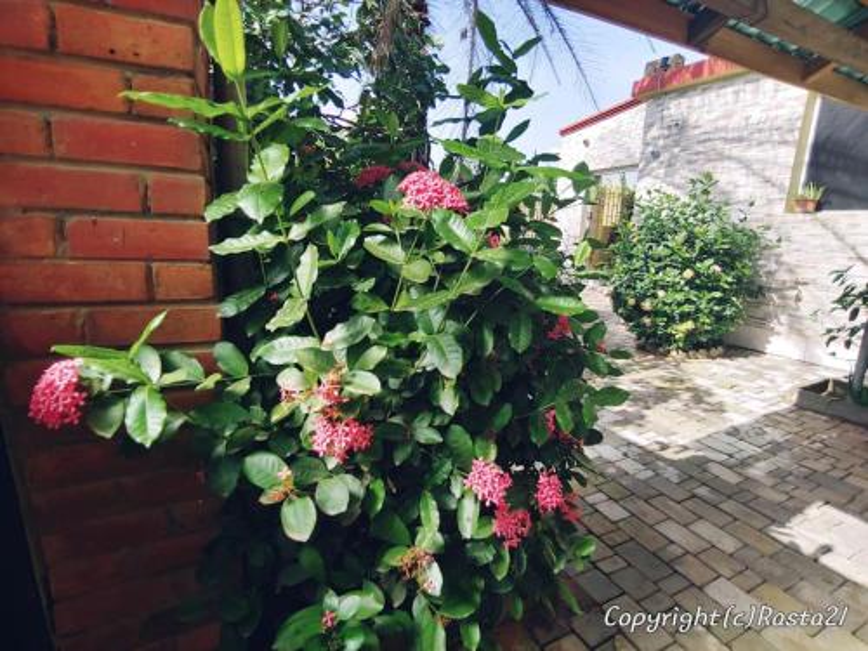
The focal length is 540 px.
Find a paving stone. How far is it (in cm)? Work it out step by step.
Pixel: (683, 537)
Edges: (657, 525), (707, 547)
Apparent size = sqrt((707 - 657)^2 + (547 - 525)^2) = 55 px
Real size: about 16.5 cm
Distance = focal length * real size / apparent size = 540 * 16.5 / 55 = 162.0 cm
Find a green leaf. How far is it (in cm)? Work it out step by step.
Pixel: (247, 243)
Edges: (210, 249), (282, 238)
Apparent size = sqrt((282 - 210)^2 + (249 - 238)^2) = 73 px
Real size: about 9.8 cm
Distance = focal length * real size / apparent size = 540 * 9.8 / 73 = 72.5 cm
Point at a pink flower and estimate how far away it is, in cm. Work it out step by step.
Pixel: (58, 396)
Edges: (49, 427), (70, 360)
Apparent size = sqrt((70 - 49)^2 + (427 - 360)^2) = 70 px
Real size: about 7.9 cm
Distance = focal length * real size / apparent size = 540 * 7.9 / 70 = 60.9 cm
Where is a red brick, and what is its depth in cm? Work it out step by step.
Pixel: (113, 497)
Edges: (33, 512), (202, 481)
Apparent size = sqrt((202 - 33)^2 + (512 - 481)^2) = 172 px
Real size: about 24.8 cm
Distance = focal length * real size / apparent size = 540 * 24.8 / 172 = 77.9 cm
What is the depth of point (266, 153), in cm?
74.3
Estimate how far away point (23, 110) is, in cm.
67.7
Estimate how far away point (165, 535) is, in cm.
83.6
